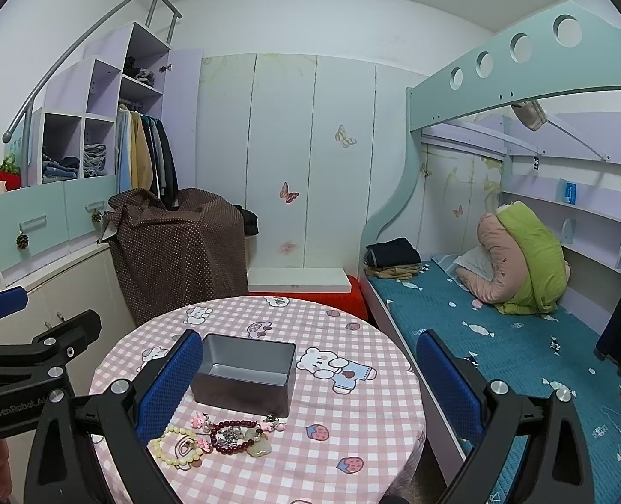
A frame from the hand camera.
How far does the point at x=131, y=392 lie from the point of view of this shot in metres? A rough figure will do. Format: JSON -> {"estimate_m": 0.06}
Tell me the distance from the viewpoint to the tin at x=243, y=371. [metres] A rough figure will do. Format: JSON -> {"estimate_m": 0.39}
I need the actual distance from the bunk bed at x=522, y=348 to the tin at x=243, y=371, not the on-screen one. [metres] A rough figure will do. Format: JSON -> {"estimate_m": 1.10}
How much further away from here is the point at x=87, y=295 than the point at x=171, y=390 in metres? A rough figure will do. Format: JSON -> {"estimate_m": 0.66}
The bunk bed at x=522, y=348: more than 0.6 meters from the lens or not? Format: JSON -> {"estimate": true}
